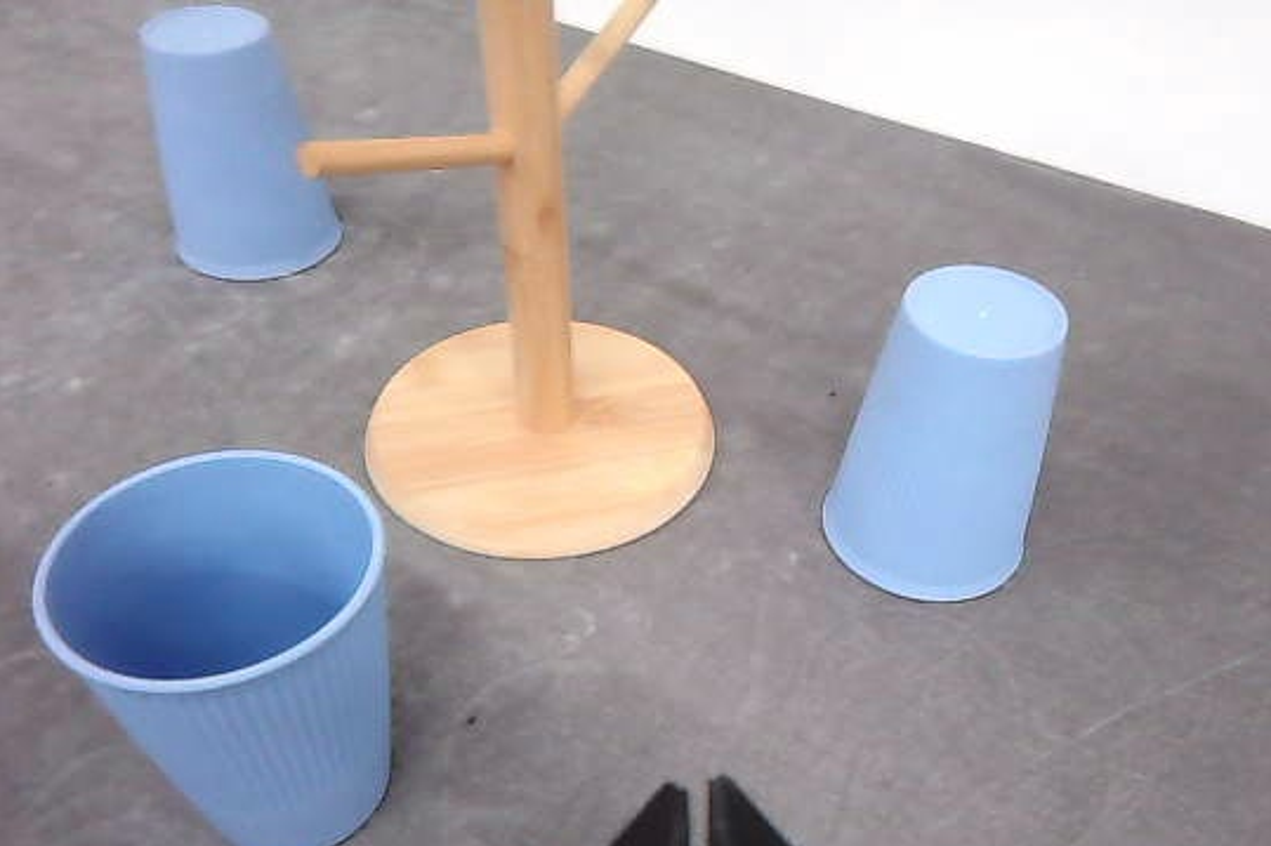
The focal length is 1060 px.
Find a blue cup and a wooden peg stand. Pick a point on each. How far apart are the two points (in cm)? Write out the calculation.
Blue cup: pixel (211, 595), depth ≈ 32.6 cm
Wooden peg stand: pixel (541, 434), depth ≈ 45.5 cm
Difference across the image ≈ 10.4 cm
Depth difference = 45.5 − 32.6 = 12.9 cm
Straight-line distance = √(difference across the image² + depth difference²) = √(10.4² + 12.9²) = 16.6 cm
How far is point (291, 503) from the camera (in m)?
0.309
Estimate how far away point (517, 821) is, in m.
0.346
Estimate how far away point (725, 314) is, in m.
0.548
